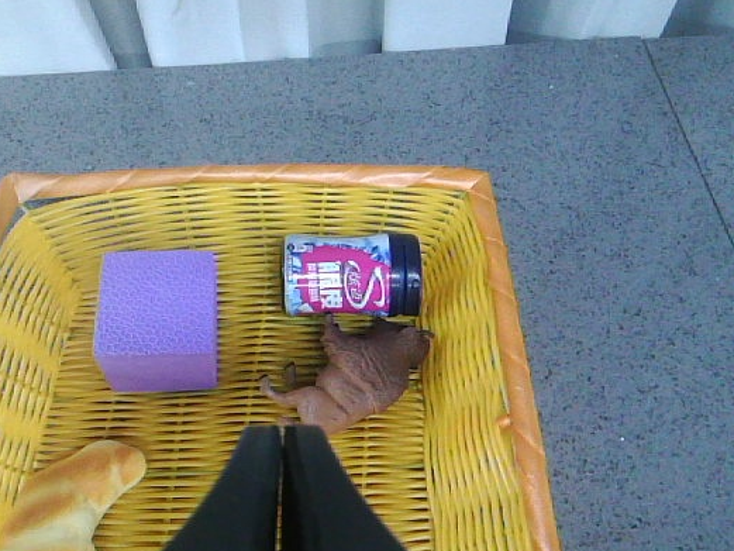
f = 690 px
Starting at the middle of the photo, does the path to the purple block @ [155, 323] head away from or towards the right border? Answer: away from
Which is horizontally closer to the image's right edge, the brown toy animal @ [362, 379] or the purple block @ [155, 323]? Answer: the brown toy animal
